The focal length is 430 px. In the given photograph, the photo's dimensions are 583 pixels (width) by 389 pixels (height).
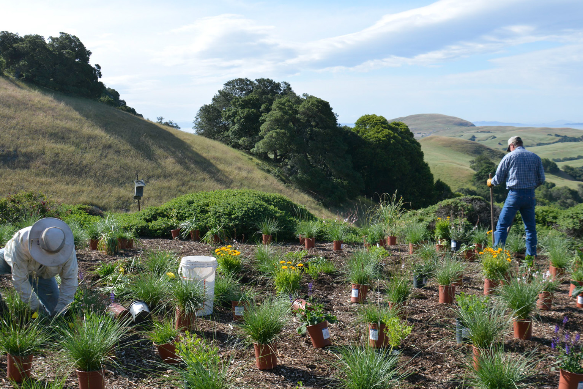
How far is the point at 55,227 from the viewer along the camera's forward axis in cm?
405

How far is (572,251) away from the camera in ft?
22.0

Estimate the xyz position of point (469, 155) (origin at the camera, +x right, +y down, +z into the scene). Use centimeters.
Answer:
(3171, -682, 7852)

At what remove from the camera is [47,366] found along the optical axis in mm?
3459

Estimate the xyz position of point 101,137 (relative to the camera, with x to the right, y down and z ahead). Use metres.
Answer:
(-12.08, -3.60, 27.40)

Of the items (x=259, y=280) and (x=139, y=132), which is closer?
(x=259, y=280)

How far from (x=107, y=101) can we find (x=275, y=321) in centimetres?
3835

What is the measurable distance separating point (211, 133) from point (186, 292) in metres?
37.5

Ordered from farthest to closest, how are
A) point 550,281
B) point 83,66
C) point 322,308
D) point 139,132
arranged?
point 83,66, point 139,132, point 550,281, point 322,308

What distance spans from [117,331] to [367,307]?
90.5 inches

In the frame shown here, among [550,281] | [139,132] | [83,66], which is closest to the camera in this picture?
[550,281]

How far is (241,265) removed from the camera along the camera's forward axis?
598 cm

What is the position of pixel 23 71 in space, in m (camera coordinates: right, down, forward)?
(-20.93, -9.53, 33.70)

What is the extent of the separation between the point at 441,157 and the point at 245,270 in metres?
68.8

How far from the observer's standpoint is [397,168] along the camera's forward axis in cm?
3236

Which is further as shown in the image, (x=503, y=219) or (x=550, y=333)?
(x=503, y=219)

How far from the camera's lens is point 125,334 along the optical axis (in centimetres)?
408

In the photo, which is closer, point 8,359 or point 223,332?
point 8,359

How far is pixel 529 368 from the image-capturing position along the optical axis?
10.2ft

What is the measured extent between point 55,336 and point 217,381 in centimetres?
212

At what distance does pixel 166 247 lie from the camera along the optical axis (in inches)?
295

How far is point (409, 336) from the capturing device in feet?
13.8

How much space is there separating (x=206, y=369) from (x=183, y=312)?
1576mm
